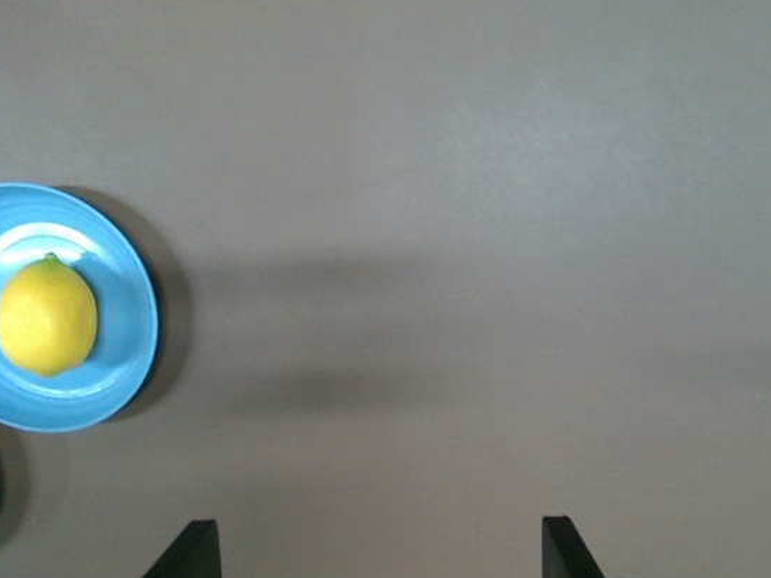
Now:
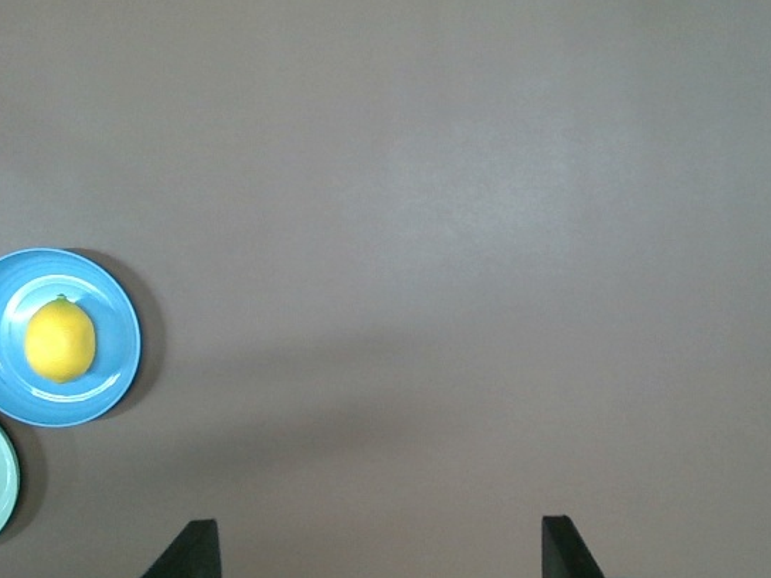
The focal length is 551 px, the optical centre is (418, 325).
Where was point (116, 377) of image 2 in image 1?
[126, 369]
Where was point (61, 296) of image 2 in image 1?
[50, 256]
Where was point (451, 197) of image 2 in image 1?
[617, 155]
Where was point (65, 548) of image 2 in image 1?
[54, 576]
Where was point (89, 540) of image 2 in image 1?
[85, 569]
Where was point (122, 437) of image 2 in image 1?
[130, 446]
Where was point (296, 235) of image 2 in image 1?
[386, 193]
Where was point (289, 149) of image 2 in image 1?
[387, 63]
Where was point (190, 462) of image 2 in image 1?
[218, 487]
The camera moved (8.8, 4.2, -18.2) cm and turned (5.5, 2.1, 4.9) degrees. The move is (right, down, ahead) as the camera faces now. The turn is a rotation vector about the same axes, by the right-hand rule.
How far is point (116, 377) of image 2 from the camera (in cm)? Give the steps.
In image 1: (126, 369)
Lens distortion: small
With the camera's turn undone = (126, 369) rotated by (-5.5, -2.1, -4.9) degrees = (102, 451)
Disparity in y = 451 - 377 = 74 px
Pixels from centre = 451 - 325 = 126 px
Depth = (focal length * move down - pixels from centre * move ahead) / disparity = (551 * 4.2 - 126 * (-18.2)) / 74 = (2314.2 - (-2293.2)) / 74 = 4607.4 / 74 = 62.3 cm
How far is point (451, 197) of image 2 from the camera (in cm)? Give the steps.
In image 1: (617, 155)
Lens distortion: small
With the camera's turn undone = (617, 155) rotated by (-5.5, -2.1, -4.9) degrees = (577, 198)
Disparity in x = 577 - 451 = 126 px
Pixels from centre = 577 - 418 = 159 px
Depth = (focal length * move right - pixels from centre * move ahead) / disparity = (551 * 8.8 - 159 * (-18.2)) / 126 = (4848.8 - (-2893.8)) / 126 = 7742.6 / 126 = 61.4 cm
